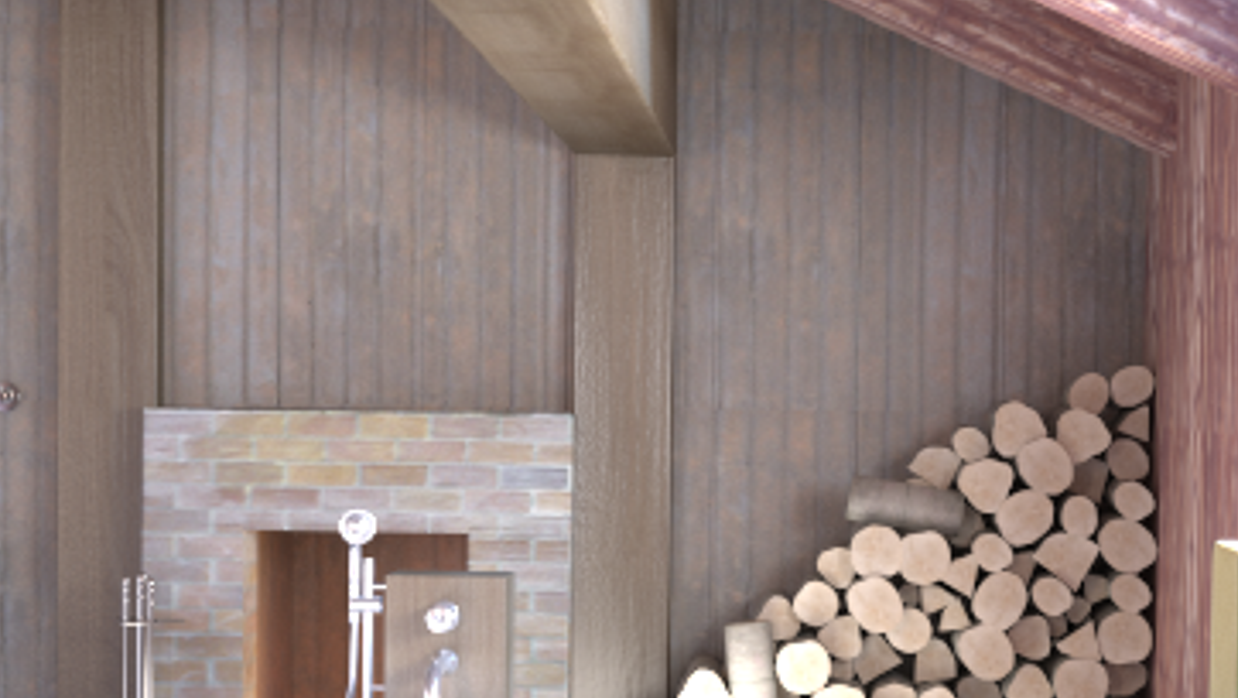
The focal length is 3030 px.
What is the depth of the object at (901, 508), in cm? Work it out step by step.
Endpoints: (847, 498), (970, 515)
Real span ≈ 31.5 cm
Span in pixels = √((970 − 847)² + (515 − 498)²) = 124 px
Distance from the camera = focal length × real span / span in pixels = 3030 × 31.5 / 124 = 769.7 cm
